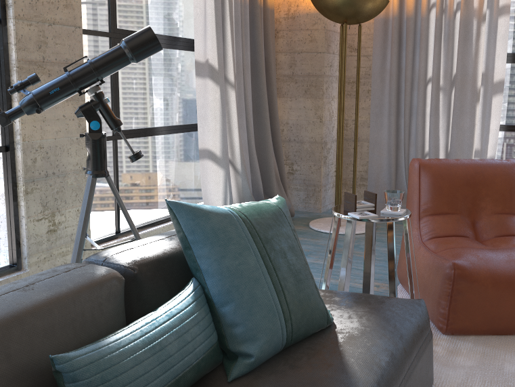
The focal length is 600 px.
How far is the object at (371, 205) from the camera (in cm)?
266.5
